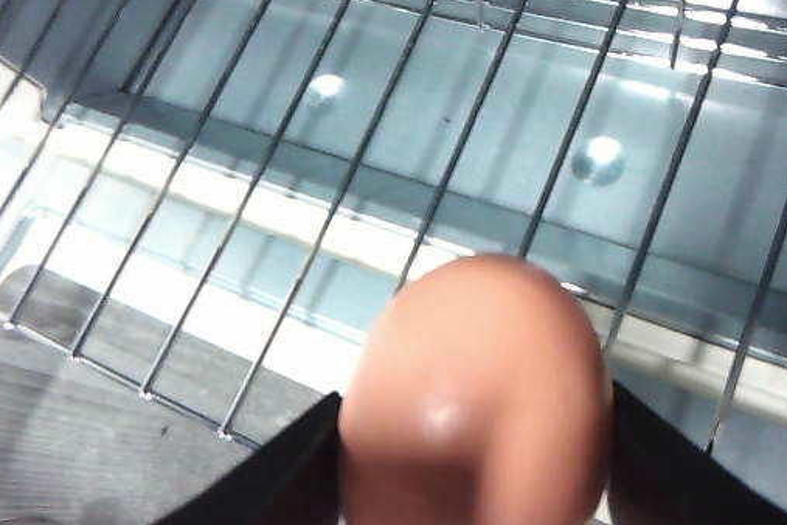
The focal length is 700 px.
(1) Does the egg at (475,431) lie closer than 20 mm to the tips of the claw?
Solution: no
